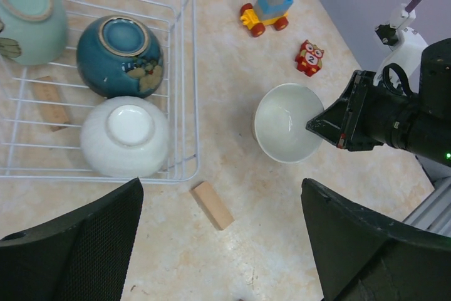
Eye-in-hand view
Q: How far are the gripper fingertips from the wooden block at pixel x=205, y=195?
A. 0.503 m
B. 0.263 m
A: B
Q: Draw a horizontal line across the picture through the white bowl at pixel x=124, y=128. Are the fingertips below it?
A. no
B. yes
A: B
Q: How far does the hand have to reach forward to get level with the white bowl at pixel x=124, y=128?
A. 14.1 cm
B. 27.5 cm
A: A
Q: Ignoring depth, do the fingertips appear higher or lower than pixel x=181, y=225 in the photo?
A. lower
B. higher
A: B
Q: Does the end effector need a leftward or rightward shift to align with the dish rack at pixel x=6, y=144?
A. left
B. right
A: A
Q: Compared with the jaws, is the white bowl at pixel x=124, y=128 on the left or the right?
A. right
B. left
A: B
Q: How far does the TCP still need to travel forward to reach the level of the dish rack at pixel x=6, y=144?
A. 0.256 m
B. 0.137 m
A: B
